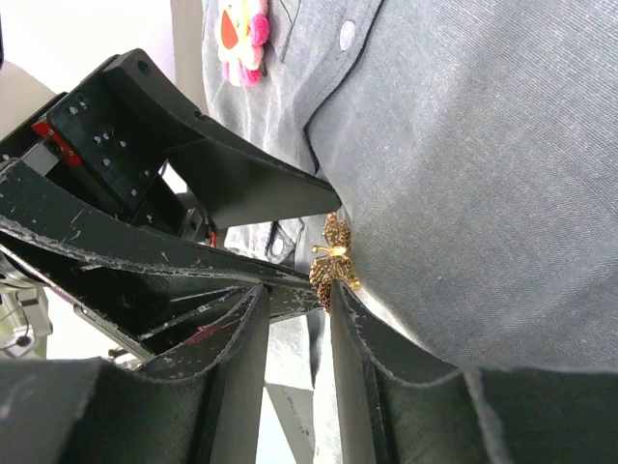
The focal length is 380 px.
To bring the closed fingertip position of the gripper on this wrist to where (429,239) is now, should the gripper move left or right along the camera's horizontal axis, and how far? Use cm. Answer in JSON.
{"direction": "right", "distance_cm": 4.8}

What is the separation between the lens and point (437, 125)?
0.127m

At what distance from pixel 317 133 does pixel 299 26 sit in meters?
0.058

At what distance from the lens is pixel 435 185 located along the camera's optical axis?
0.435 ft

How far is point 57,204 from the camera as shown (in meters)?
0.121

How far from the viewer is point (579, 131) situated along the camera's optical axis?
8.8 cm

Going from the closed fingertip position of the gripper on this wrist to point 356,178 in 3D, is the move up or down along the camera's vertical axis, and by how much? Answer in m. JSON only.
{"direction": "up", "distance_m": 0.046}

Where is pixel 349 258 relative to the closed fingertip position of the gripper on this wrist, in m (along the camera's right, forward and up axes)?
(0.021, 0.019, 0.010)

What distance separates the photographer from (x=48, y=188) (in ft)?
0.397

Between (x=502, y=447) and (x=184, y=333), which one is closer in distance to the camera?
(x=502, y=447)

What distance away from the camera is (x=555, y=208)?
0.317 ft

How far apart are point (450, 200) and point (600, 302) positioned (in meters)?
0.052

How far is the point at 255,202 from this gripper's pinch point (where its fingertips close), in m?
0.072

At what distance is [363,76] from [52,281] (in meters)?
0.141

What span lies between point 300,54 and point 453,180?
123 millimetres

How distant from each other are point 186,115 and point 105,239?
3.15 inches

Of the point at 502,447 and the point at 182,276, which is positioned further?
the point at 182,276

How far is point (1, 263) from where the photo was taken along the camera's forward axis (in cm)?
16.7

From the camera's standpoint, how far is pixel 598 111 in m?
0.084

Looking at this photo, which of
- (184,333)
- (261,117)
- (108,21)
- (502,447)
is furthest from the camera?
(108,21)

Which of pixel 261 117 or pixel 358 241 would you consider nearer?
pixel 358 241

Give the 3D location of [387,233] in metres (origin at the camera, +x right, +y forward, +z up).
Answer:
(0.033, 0.159, 0.001)

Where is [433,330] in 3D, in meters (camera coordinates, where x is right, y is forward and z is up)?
(0.047, 0.143, -0.036)

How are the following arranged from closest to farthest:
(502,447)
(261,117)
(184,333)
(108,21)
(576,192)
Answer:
(502,447)
(576,192)
(184,333)
(261,117)
(108,21)

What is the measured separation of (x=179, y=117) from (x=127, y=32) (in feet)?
1.680

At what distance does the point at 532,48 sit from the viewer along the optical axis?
3.73 inches

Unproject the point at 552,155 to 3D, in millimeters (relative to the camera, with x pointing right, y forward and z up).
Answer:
(62, 95, 20)
